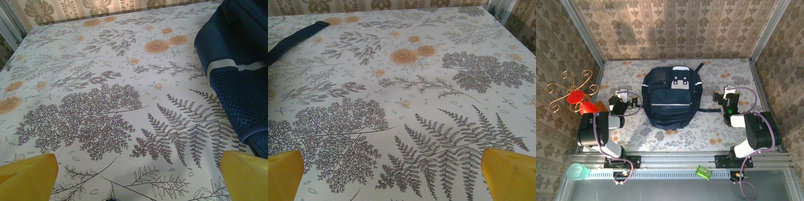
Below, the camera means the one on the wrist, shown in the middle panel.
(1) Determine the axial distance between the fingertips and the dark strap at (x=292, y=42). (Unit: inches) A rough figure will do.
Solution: Roughly 9 inches.
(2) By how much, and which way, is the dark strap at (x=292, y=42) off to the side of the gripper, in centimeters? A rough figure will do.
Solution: Left by 17 centimeters.
